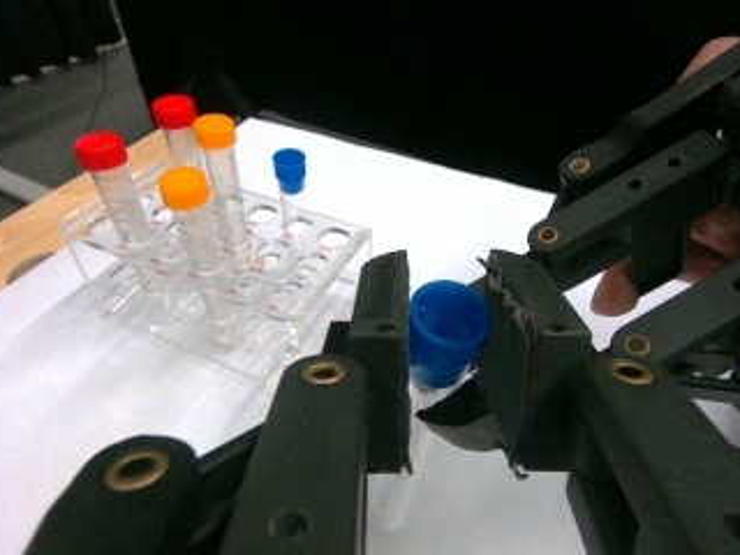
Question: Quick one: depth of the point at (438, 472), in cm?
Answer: 25.6 cm

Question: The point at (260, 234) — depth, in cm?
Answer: 28.5 cm

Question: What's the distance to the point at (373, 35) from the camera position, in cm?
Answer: 100.8 cm

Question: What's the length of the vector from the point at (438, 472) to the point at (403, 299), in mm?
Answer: 199 mm

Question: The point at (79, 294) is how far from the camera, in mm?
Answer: 348 mm

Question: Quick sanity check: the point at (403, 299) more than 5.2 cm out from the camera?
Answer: yes

